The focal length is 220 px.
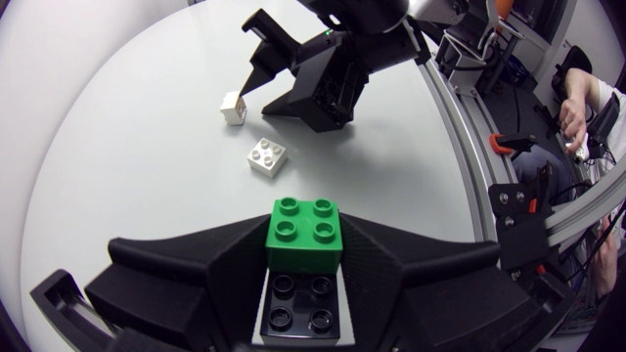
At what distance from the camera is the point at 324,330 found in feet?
0.230

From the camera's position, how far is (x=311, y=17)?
46.6 centimetres

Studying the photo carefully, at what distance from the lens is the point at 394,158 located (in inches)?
9.97

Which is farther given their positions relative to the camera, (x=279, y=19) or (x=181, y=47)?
(x=279, y=19)

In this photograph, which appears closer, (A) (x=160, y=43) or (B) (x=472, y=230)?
(B) (x=472, y=230)

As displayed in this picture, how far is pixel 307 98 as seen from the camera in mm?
152

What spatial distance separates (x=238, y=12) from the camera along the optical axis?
505 mm

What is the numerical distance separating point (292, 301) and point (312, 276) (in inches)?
0.60

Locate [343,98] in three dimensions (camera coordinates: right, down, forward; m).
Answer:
(0.031, -0.046, 0.163)

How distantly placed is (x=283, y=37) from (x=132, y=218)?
27.0 cm

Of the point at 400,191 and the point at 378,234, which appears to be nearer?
the point at 378,234

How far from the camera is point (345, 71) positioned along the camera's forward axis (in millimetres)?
165

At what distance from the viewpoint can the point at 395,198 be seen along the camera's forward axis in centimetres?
22.7

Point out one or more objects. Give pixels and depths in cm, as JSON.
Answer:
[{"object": "green brick", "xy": [304, 233], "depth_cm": 9.2}, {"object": "black brick", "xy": [298, 305], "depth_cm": 8.0}]

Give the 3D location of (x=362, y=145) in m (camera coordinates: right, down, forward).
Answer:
(0.073, -0.017, 0.264)

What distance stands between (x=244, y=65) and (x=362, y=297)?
379 mm

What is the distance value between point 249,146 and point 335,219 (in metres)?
0.187

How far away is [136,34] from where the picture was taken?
581 mm
